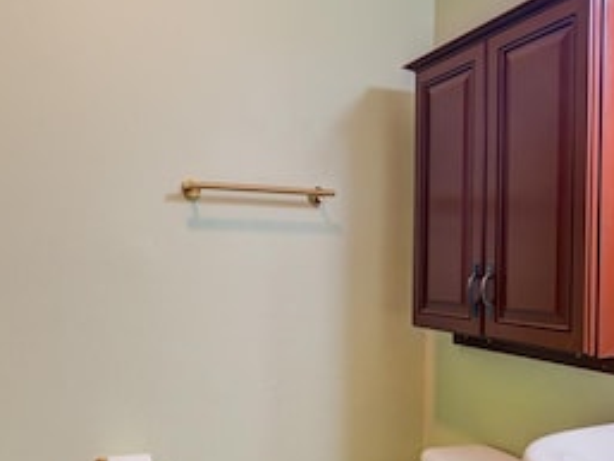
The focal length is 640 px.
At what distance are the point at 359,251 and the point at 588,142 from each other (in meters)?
0.83

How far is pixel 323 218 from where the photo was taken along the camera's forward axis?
1.97 m

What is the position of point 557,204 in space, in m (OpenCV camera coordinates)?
(0.53, -0.05, 1.39)

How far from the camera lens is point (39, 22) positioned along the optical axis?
66.3 inches

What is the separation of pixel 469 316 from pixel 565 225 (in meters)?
0.36

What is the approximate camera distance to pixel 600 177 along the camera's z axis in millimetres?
1335

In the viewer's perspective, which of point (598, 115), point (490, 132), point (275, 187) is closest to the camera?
point (598, 115)

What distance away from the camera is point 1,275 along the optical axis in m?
1.61

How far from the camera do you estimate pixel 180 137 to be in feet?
5.92

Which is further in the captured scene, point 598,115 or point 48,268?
point 48,268

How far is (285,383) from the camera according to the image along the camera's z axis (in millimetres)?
1894

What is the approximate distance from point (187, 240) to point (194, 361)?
1.14 feet

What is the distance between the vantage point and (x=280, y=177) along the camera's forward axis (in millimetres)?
1923

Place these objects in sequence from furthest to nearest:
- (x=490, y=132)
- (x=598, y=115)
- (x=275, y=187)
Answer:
(x=275, y=187)
(x=490, y=132)
(x=598, y=115)

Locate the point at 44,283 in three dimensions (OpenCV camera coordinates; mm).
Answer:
(-692, 142, 1645)

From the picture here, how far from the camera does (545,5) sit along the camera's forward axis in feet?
4.75

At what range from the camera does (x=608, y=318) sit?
4.33ft

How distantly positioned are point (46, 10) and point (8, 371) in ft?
3.10

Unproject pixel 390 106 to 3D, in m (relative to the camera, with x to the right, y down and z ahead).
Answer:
(0.26, -0.39, 2.09)

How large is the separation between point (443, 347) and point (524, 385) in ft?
1.21

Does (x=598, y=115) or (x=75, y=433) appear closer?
(x=598, y=115)

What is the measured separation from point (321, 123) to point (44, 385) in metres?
1.09
